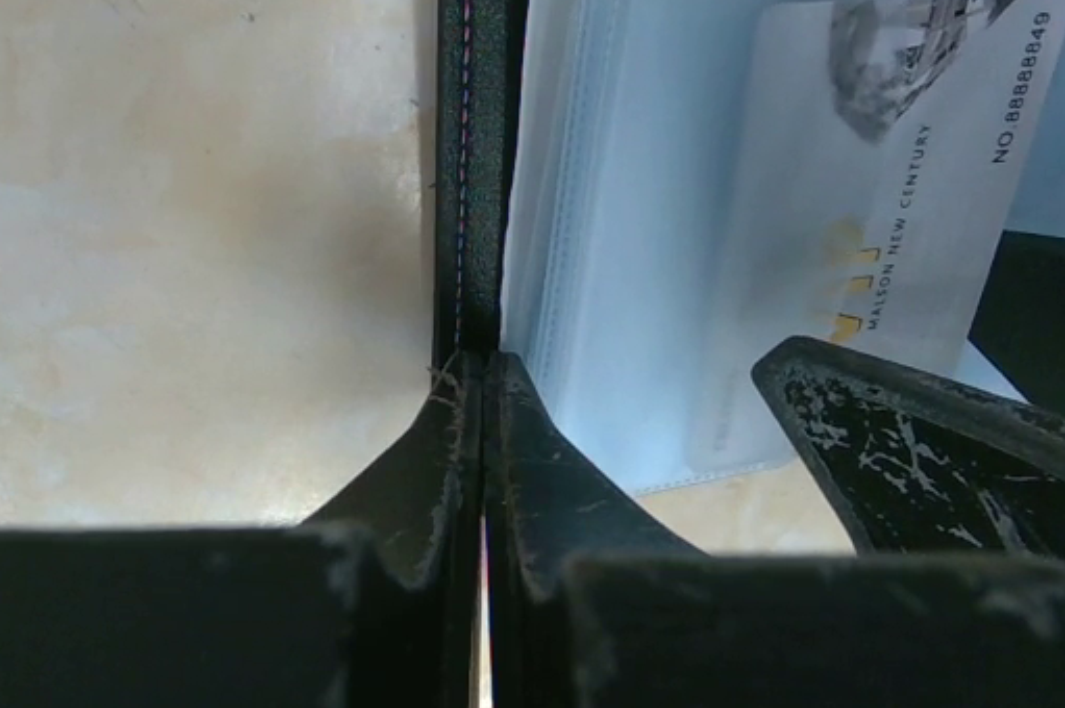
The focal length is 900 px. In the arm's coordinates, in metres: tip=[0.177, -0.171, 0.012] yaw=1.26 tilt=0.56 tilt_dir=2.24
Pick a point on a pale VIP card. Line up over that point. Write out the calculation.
Pale VIP card: at (901, 82)
Where the gripper would land: (474, 357)
Offset right in the picture ≈ 0.063 m
Offset up in the picture ≈ 0.046 m
Picture right, in the arm's axes = (cos(yaw), sin(yaw)) = (cos(1.26), sin(1.26)) = (0.306, 0.952)
Picture up, in the arm's axes = (-sin(yaw), cos(yaw)) = (-0.952, 0.306)
Move = offset right × picture right + offset up × picture up = 0.063 × (0.306, 0.952) + 0.046 × (-0.952, 0.306) = (-0.025, 0.074) m
New position = tip + move = (0.177, -0.171) + (-0.025, 0.074) = (0.152, -0.097) m
Length of the move = √((-0.025)² + 0.074²) = 0.078 m
Lined up before moving (within 0.02 m)? 0.078 ≥ 0.02, so no
